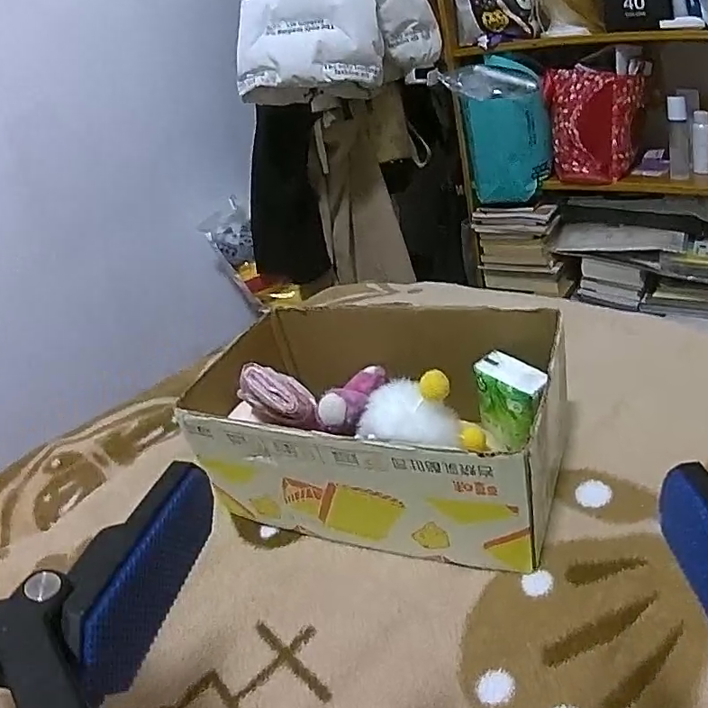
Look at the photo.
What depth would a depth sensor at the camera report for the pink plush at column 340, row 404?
36.0 cm.

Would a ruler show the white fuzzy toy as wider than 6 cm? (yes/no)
No.

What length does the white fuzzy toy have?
4.7 cm.

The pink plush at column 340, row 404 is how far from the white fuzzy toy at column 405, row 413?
8.3 cm.

